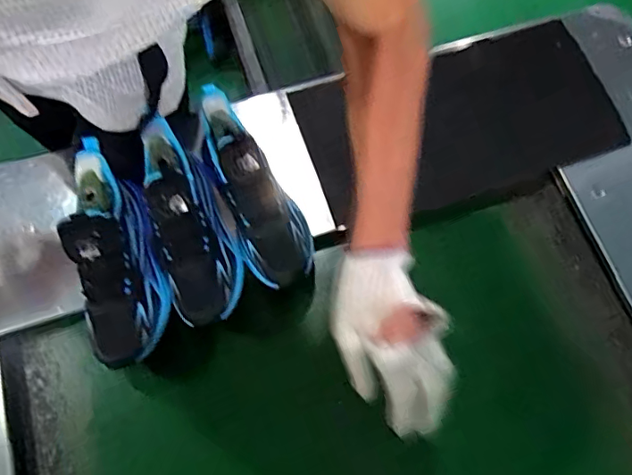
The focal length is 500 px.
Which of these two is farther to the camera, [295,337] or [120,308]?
[295,337]

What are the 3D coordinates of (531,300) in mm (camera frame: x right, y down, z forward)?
(294, 86, 687)

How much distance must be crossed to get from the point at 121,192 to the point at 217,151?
0.13 meters

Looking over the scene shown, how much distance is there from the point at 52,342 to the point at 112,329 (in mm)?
128

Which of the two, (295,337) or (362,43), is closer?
(362,43)

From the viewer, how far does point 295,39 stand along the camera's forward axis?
54.69 inches

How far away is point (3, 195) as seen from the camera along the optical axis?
679mm

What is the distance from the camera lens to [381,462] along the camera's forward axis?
1.990 feet

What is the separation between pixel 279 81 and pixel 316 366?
953 millimetres

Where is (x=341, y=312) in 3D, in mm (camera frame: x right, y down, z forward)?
(24, 72, 484)

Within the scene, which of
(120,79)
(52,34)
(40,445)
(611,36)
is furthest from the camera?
(611,36)

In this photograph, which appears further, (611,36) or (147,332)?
(611,36)

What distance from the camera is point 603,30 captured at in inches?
31.28

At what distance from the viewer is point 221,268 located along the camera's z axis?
604mm

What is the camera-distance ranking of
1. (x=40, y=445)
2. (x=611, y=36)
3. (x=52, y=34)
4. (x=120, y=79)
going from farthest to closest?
(x=611, y=36) → (x=40, y=445) → (x=120, y=79) → (x=52, y=34)

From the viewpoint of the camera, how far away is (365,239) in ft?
1.55

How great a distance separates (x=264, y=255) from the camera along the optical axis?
605 mm

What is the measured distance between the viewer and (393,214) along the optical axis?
459 millimetres

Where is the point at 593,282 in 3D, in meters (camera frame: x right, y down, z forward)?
(0.375, 0.061, 0.681)

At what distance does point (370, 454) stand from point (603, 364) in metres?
0.33

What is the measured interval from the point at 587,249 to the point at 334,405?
0.40 meters

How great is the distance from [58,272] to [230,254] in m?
0.23

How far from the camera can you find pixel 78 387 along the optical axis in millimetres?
629
